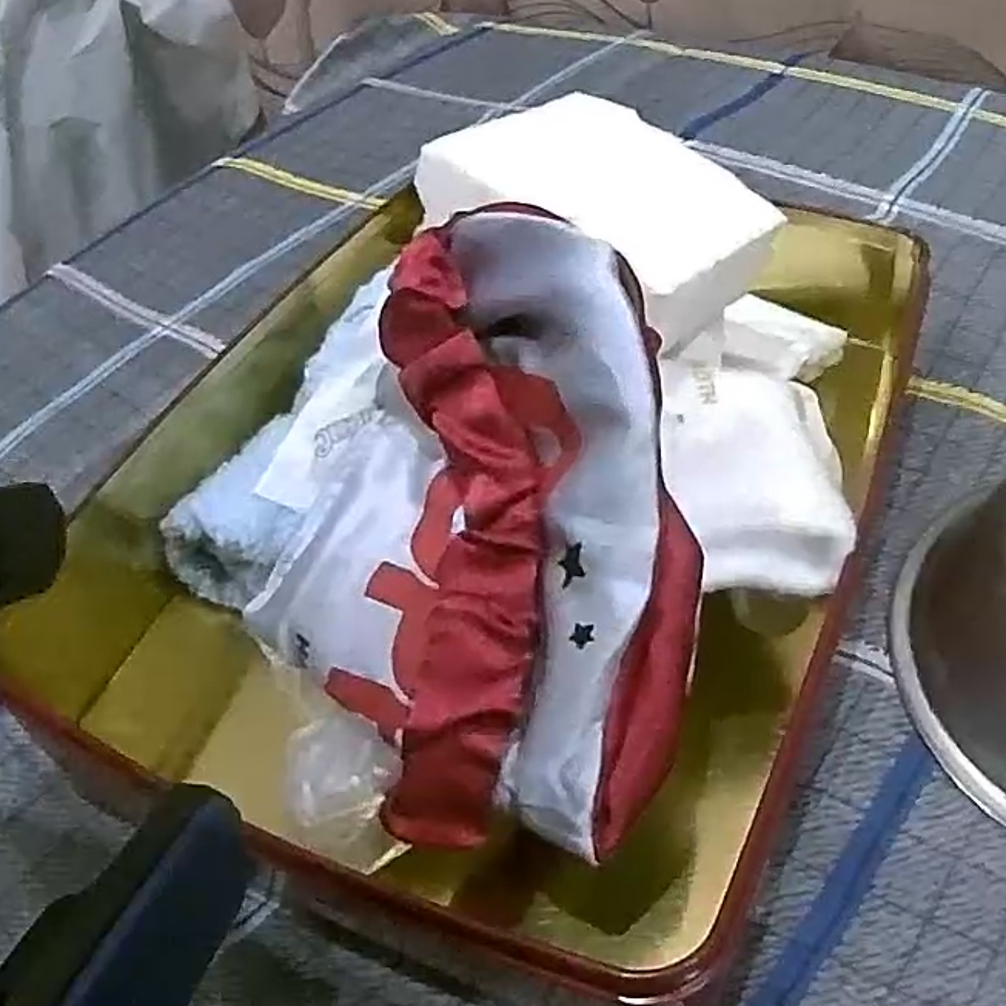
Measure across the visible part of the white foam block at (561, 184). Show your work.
Physical span: about 7.9 cm
Endpoints: (460, 131), (749, 284)
Span in pixels = sqrt((749 - 460)^2 + (284 - 131)^2) = 327 px
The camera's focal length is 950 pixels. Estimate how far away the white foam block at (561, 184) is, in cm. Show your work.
Depth = focal length * physical span / span in pixels = 950 * 7.9 / 327 = 23.0 cm
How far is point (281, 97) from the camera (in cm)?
60.0
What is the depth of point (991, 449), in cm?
27.8
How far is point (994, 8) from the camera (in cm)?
41.9
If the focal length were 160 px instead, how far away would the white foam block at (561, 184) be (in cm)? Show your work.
Depth = focal length * physical span / span in pixels = 160 * 7.9 / 327 = 3.9 cm
